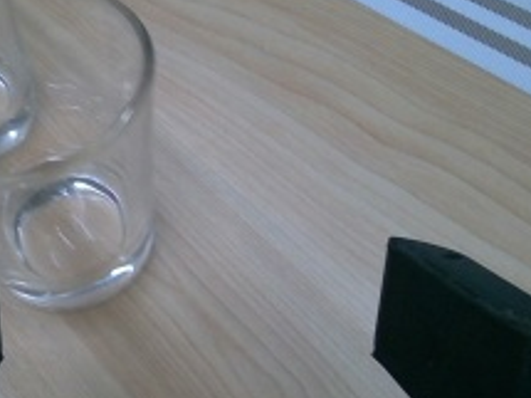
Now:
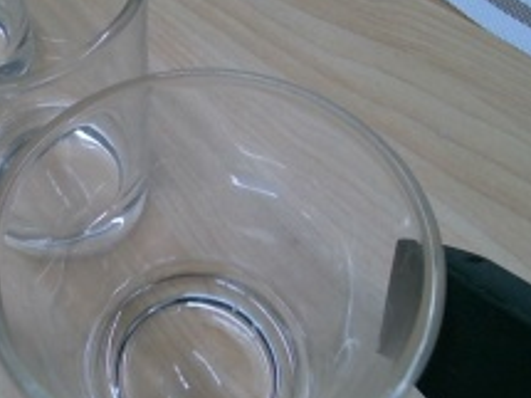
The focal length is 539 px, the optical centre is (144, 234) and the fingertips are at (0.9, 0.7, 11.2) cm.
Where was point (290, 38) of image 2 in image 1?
out of view
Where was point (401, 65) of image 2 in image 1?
[239, 4]
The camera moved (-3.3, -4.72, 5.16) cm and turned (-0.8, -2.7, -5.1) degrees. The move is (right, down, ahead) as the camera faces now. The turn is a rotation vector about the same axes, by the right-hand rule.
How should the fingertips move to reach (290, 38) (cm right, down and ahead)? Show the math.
Same point in image 1: out of view, so can't triangulate
Estimated depth ≈ 22.9 cm
Right of the camera = (x - centre x) * depth / focal length = (290 - 144) * 22.9 / 539 = 6.2 cm
Down from the camera = (y - centre y) * depth / focal length = (38 - 234) * 22.9 / 539 = -8.3 cm
From the fingertips = (right, down, depth) - fingertips = (6.2, -8.3, 22.9) - (0.9, 0.7, 11.2) = (5.3, -9.0, 11.7) cm
Between the fingers? no
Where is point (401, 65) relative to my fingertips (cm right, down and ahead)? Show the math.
Same point in image 1: (239, 4)
Lens distortion: small
Corrected for the turn = (239, 4) rotated by (0.8, 2.7, 5.1) degrees = (287, 3)
Disparity in x = 287 - 401 = -114 px
Pixels from centre = 287 - 144 = 143 px
Depth = (focal length * move right - pixels from centre * move ahead) / disparity = (539 * (-3.3) - 143 * 5.16) / (-114) = (-1778.7 - 737.88) / (-114) = -2516.58 / (-114) = 22.1 cm
Right of the camera = (x - centre x) * depth / focal length = (401 - 144) * 22.1 / 539 = 10.5 cm
Down from the camera = (y - centre y) * depth / focal length = (65 - 234) * 22.1 / 539 = -6.9 cm
From the fingertips = (right, down, depth) - fingertips = (10.5, -6.9, 22.1) - (0.9, 0.7, 11.2) = (9.6, -7.6, 10.9) cm
Between the fingers? no
